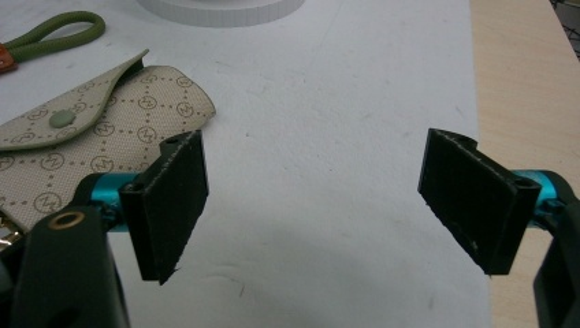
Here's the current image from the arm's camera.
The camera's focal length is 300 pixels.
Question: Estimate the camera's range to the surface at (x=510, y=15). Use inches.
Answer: ~13.4 inches.

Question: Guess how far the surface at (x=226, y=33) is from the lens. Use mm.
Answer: ~240 millimetres.

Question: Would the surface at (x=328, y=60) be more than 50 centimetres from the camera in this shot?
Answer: No.

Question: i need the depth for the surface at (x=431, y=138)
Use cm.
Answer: ~10.0 centimetres.

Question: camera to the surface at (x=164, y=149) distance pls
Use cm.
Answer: ~9.0 centimetres.

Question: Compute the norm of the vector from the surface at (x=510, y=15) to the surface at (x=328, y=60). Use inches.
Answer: ~10.6 inches.

